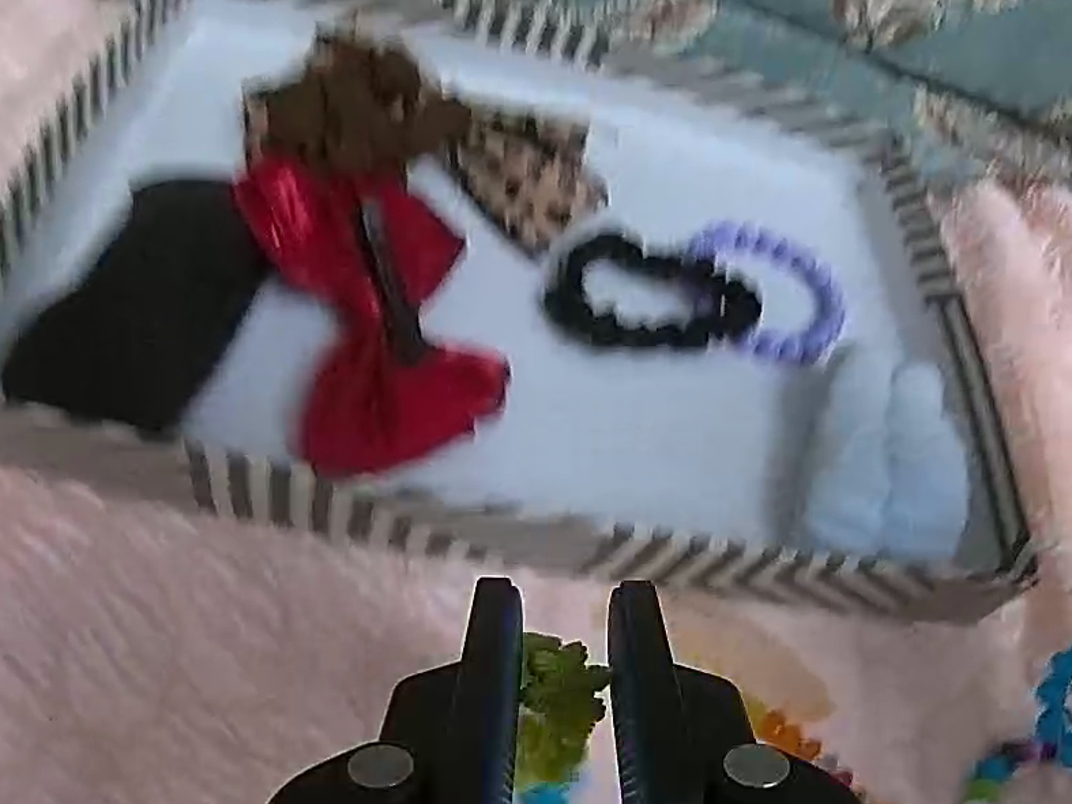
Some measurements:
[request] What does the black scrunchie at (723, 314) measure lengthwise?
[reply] Around 6.9 centimeters long.
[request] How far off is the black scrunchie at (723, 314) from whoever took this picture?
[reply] Estimated at 28.0 centimeters.
